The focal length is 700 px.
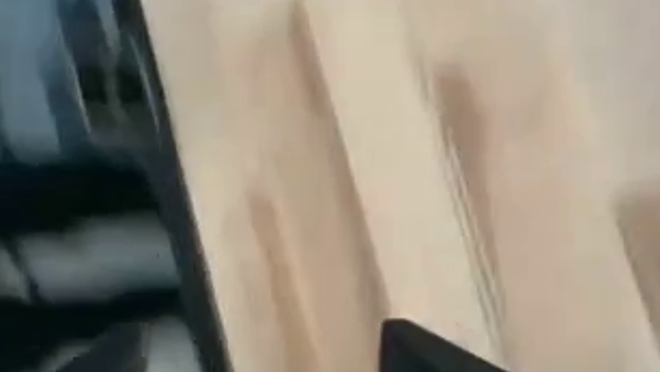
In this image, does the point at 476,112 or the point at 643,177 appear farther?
the point at 476,112

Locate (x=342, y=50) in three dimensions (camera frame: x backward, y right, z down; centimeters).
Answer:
(-29.8, 0.4, -5.6)

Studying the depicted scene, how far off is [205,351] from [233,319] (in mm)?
27

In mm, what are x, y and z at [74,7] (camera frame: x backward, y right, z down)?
(-354, -134, -94)

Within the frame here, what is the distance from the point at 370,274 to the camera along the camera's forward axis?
0.960 feet

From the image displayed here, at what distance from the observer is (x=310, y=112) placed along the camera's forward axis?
0.307 metres

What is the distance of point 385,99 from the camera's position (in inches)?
11.32

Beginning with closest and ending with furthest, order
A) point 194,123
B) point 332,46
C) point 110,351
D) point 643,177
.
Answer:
point 110,351 → point 643,177 → point 332,46 → point 194,123

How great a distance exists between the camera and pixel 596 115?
0.805ft

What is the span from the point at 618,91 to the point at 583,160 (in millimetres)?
24

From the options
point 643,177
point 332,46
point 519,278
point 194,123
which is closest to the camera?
point 643,177

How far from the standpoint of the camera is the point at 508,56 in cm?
26.1

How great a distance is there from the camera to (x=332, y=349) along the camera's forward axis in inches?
11.94

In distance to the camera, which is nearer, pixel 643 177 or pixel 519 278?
pixel 643 177

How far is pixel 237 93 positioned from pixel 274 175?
4.4 centimetres

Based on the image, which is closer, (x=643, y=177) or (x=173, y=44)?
(x=643, y=177)

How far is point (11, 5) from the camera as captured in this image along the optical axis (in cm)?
191.7

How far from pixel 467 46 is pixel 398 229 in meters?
0.073

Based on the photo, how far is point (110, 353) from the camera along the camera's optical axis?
0.086 m

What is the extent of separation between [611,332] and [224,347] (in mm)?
174

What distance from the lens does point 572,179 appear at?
25.0cm

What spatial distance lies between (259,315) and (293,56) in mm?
119

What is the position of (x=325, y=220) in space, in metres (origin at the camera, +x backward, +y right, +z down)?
(-0.304, -0.003, 0.015)
